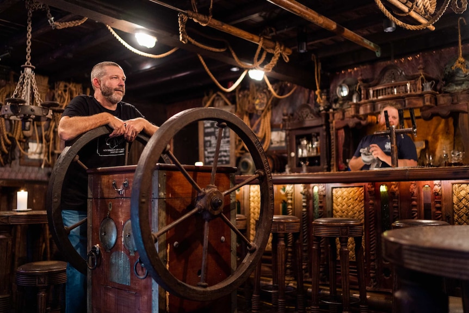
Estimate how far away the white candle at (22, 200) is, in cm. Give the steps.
Opposite edges: (22, 189), (22, 210)
Real size ≈ 19.3 cm
Size in pixels = 210 - 189 = 21 px
Focal length ≈ 410 px
Depth = focal length × real size / size in pixels = 410 × 19.3 / 21 = 376.8 cm
